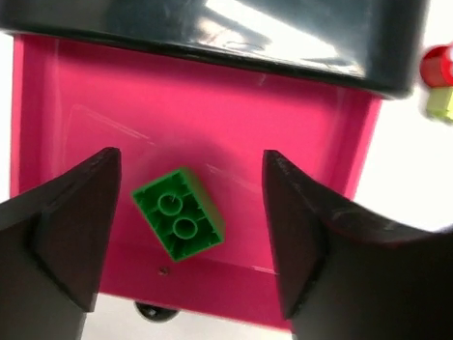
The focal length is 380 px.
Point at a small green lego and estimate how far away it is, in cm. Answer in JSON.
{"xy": [175, 203], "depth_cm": 21.6}
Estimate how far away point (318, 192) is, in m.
0.10
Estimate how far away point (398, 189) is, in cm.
33.0
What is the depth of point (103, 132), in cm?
21.8
